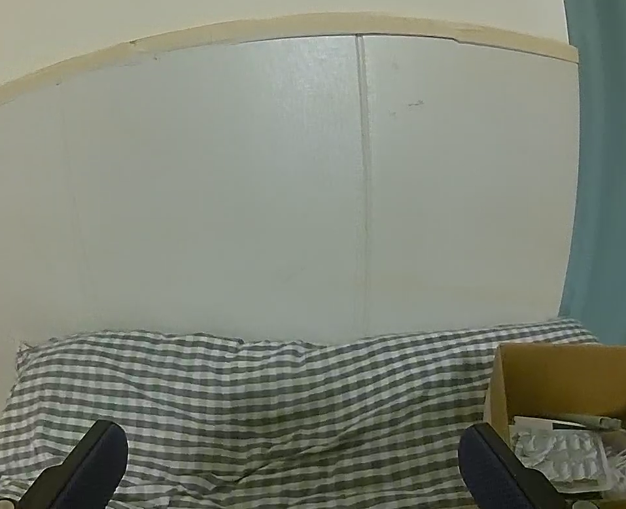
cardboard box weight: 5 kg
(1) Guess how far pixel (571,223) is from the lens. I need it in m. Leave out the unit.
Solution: 0.504
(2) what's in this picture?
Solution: A checked cloth in front of a pale panel, with an open cardboard box at the lower right and two dark gripper fingers at the bottom edge.
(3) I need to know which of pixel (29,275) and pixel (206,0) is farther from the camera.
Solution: pixel (29,275)
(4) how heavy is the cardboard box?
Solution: 5 kg
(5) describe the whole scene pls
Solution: A rumpled grey and white checked fabric lies across the lower part of the view, with a pale panel with a curved beige top edge behind it. An open cardboard box with some items inside, including what looks like clear or silvery packaging, is at the lower right, and a blue-green curtain-like surface is at the right edge. Two dark gripper fingers come in from the bottom.
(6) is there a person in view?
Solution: No, nobody is visible.
